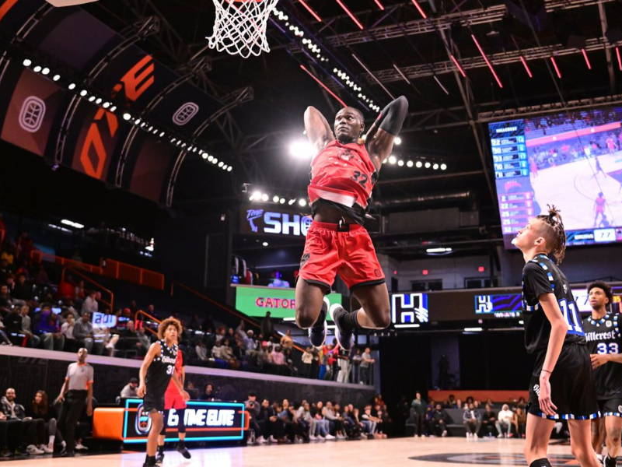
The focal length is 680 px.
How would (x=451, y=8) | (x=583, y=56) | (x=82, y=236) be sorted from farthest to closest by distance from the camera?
(x=82, y=236), (x=583, y=56), (x=451, y=8)

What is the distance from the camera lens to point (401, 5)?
16127mm

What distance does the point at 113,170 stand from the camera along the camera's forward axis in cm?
2051

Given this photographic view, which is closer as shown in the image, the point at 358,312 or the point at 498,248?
the point at 358,312

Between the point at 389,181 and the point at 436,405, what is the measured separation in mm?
8269

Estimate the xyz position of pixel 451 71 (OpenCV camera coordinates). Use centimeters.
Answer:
(377, -435, 1842)

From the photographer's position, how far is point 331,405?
64.3ft

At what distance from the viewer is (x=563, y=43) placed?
1559 cm

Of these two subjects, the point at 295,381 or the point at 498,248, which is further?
the point at 498,248

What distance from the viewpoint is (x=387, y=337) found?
29.5 meters

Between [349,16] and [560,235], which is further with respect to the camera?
[349,16]

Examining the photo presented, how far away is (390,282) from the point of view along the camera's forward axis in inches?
1160

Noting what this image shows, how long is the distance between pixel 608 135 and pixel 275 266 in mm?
15525

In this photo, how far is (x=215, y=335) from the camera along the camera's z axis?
715 inches

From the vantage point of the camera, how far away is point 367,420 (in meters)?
21.4

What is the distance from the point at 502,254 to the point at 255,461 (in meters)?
18.8

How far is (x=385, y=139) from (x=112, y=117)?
16233mm

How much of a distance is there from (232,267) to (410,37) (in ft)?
39.0

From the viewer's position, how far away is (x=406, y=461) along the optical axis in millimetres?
10358

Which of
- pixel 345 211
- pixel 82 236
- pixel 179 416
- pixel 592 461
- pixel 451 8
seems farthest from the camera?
pixel 82 236

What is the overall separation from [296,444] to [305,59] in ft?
33.6

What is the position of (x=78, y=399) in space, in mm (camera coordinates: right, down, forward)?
(-3792, 2712, 11117)

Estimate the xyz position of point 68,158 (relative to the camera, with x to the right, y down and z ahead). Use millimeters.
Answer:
(-6695, -2067, 18746)
